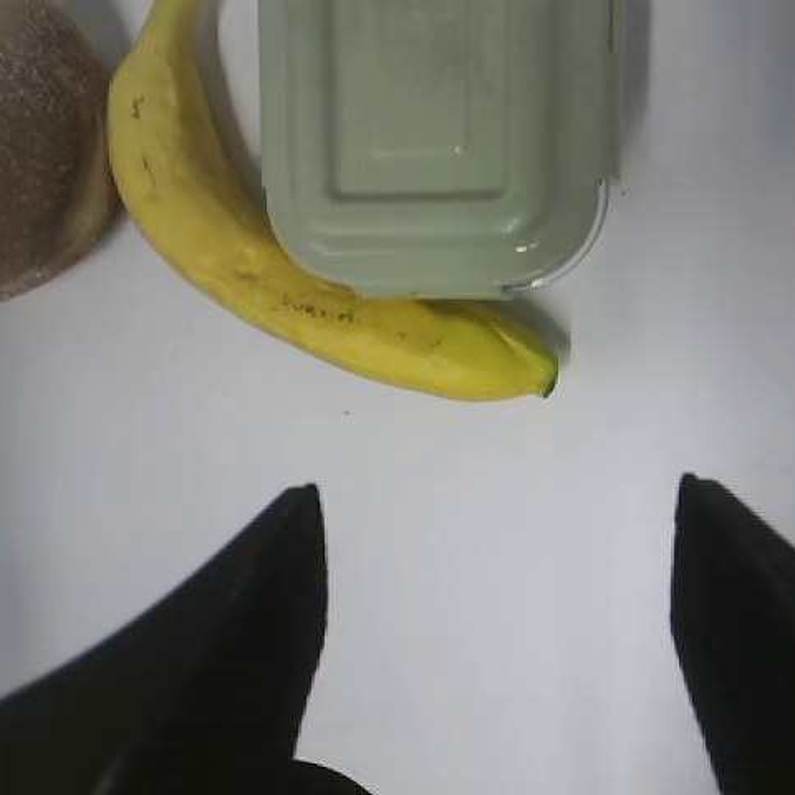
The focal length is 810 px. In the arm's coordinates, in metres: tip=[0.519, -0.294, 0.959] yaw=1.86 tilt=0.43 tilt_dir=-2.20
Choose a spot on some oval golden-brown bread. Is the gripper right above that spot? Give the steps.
Oval golden-brown bread: at (20, 158)
Going straight down, the gripper lands at: (613, 398)
Offset right in the picture ~ -0.192 m
Offset up in the picture ~ 0.081 m
Picture right, in the arm's axes = (cos(yaw), sin(yaw)) = (cos(1.86), sin(1.86)) = (-0.285, 0.958)
Picture up, in the arm's axes = (-sin(yaw), cos(yaw)) = (-0.958, -0.285)
Move = offset right * picture right + offset up * picture up = -0.192 * (-0.285, 0.958) + 0.081 * (-0.958, -0.285) = (-0.023, -0.207) m
Goal = tip + move = (0.519, -0.294) + (-0.023, -0.207) = (0.496, -0.501) m
Length of the move = sqrt((-0.023)**2 + (-0.207)**2) = 0.208 m
Lined up (within 0.02 m)? 0.208 >= 0.02, so no
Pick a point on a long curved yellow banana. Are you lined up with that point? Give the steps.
Long curved yellow banana: at (302, 290)
Going straight down, the gripper lands at: (613, 398)
Offset right in the picture ~ -0.097 m
Offset up in the picture ~ 0.037 m
Picture right, in the arm's axes = (cos(yaw), sin(yaw)) = (cos(1.86), sin(1.86)) = (-0.285, 0.958)
Picture up, in the arm's axes = (-sin(yaw), cos(yaw)) = (-0.958, -0.285)
Move = offset right * picture right + offset up * picture up = -0.097 * (-0.285, 0.958) + 0.037 * (-0.958, -0.285) = (-0.008, -0.103) m
Goal = tip + move = (0.519, -0.294) + (-0.008, -0.103) = (0.511, -0.397) m
Length of the move = sqrt((-0.008)**2 + (-0.103)**2) = 0.103 m
Lined up (within 0.02 m)? 0.103 >= 0.02, so no
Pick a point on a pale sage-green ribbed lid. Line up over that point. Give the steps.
Pale sage-green ribbed lid: at (434, 141)
Going straight down, the gripper lands at: (613, 398)
Offset right in the picture ~ -0.044 m
Offset up in the picture ~ 0.079 m
Picture right, in the arm's axes = (cos(yaw), sin(yaw)) = (cos(1.86), sin(1.86)) = (-0.285, 0.958)
Picture up, in the arm's axes = (-sin(yaw), cos(yaw)) = (-0.958, -0.285)
Move = offset right * picture right + offset up * picture up = -0.044 * (-0.285, 0.958) + 0.079 * (-0.958, -0.285) = (-0.063, -0.065) m
Goal = tip + move = (0.519, -0.294) + (-0.063, -0.065) = (0.456, -0.359) m
Length of the move = sqrt((-0.063)**2 + (-0.065)**2) = 0.091 m
Lined up already (within 0.02 m)? 0.091 >= 0.02, so no
